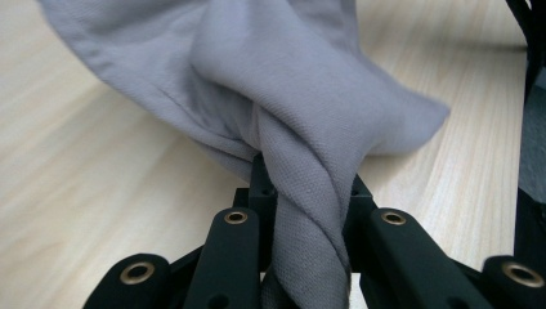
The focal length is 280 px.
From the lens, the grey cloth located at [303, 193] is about 7 cm away.
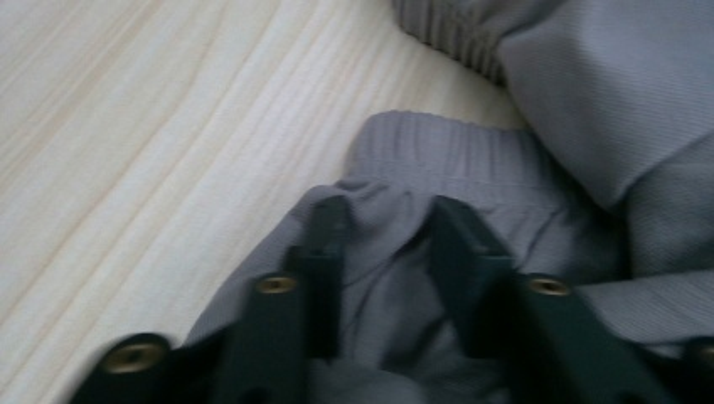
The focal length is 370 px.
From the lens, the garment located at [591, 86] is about 11 cm away.
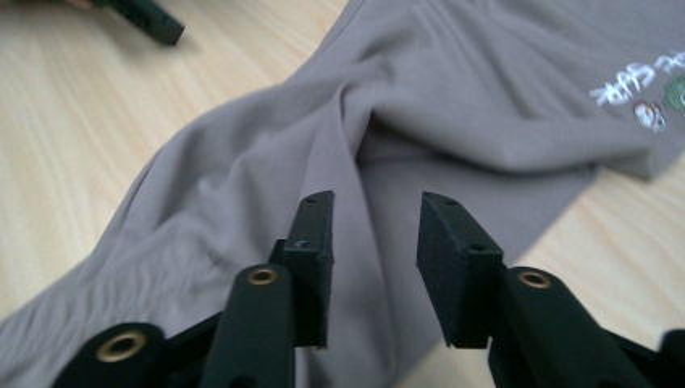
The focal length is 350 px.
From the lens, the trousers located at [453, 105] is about 20 cm away.
